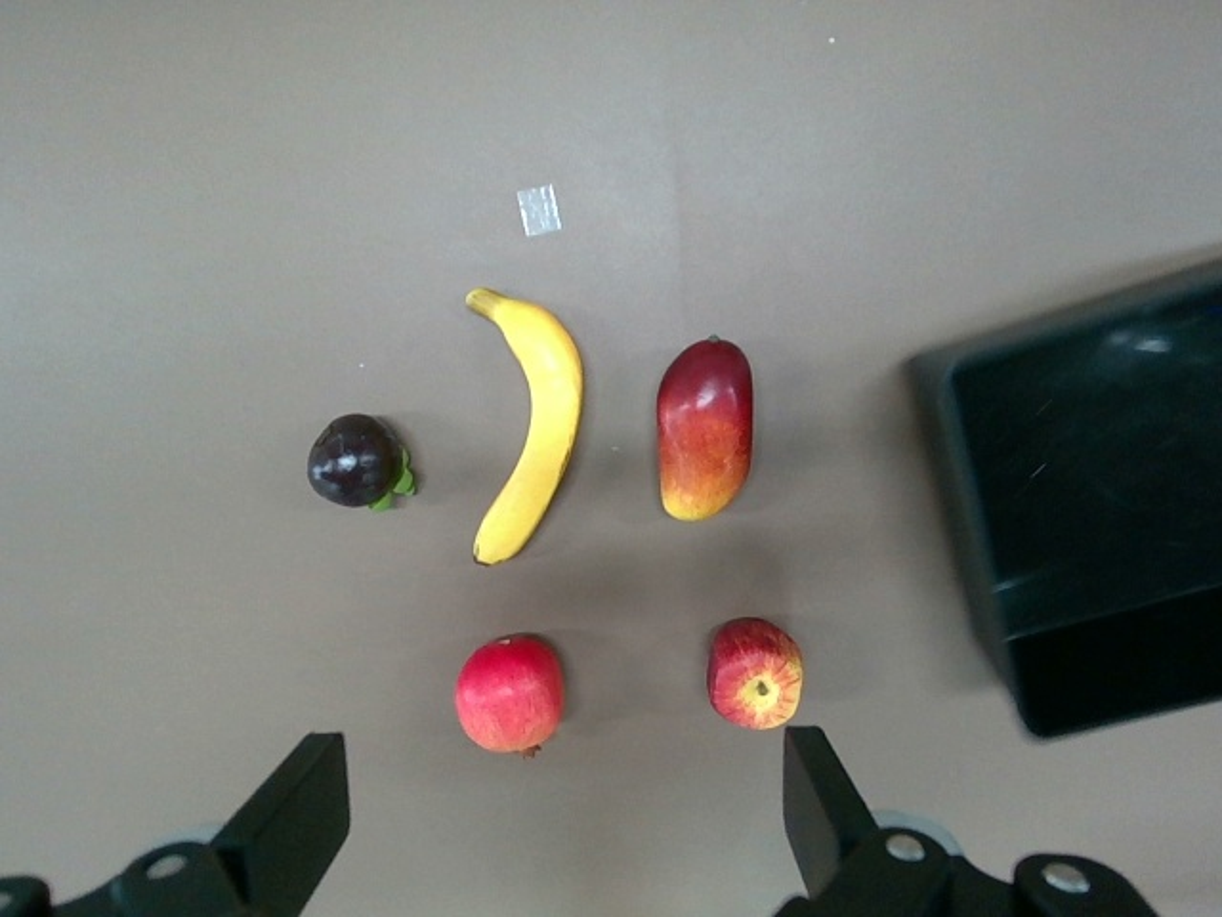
Operator: Before I do anything, I need to know how wide the apple at (753,654) is.
Robot: ~2.5 in
Operator: How much distance lies between the banana at (548,358) and the apple at (753,654), point to point?
Robot: ~9.4 in
Operator: If I'm looking through this camera, how far away is the banana?
Robot: ~19.0 in
